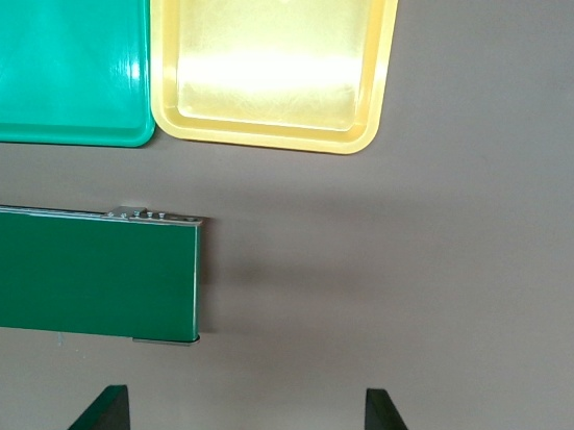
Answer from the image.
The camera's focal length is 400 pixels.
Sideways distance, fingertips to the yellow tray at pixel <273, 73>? 0.4 in to the right.
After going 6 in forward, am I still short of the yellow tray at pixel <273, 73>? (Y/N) Y.
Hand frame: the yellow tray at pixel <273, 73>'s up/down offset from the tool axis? 9.2 in up.
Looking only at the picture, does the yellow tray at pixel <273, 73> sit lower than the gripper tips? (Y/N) N.
